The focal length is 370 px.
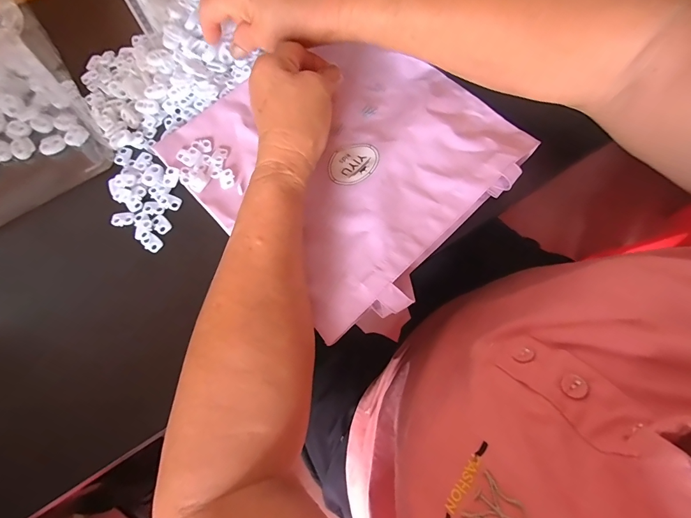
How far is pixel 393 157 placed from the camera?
321 millimetres

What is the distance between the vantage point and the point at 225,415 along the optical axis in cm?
21.3

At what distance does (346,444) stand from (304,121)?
1.132 feet

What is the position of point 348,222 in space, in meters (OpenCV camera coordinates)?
(0.002, -0.030, 0.303)

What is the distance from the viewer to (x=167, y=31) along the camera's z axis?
35.3 centimetres

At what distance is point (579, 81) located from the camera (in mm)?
270

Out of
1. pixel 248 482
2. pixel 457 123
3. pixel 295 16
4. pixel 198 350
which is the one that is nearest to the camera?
pixel 248 482

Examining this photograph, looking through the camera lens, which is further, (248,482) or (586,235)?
(586,235)

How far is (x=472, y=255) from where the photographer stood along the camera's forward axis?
458 millimetres

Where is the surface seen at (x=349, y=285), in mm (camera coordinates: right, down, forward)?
(4, 20, 289)

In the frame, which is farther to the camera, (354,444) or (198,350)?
(354,444)

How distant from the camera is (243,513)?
203 millimetres

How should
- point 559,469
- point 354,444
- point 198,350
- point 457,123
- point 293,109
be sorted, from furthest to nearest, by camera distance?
point 354,444 → point 457,123 → point 293,109 → point 198,350 → point 559,469

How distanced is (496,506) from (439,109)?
12.13 inches

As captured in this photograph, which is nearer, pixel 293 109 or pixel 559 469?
pixel 559 469

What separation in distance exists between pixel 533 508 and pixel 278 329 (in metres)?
0.161

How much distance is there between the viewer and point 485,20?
0.264m

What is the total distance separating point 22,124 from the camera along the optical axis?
1.140 feet

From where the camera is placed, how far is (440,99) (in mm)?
347

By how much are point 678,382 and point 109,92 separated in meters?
0.494

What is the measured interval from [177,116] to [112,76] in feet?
0.286

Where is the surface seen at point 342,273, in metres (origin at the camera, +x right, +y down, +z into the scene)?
(-0.002, 0.012, 0.292)

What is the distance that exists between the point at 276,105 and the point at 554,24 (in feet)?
0.655
